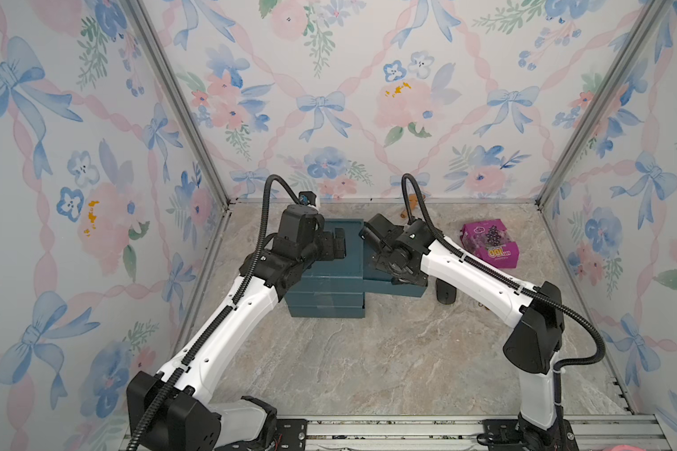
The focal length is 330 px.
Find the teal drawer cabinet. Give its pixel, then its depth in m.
(330, 289), 0.819 m
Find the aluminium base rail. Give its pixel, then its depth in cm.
(454, 441), 76.6 cm
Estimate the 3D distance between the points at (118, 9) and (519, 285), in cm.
101.0
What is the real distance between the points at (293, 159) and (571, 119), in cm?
88.8
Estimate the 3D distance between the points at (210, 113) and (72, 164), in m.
0.471
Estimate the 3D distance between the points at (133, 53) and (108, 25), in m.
0.081
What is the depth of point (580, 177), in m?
1.072
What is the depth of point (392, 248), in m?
0.615
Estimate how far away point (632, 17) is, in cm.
80.7
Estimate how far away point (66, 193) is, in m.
0.588
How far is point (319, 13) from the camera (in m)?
0.812
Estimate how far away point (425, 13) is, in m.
0.813
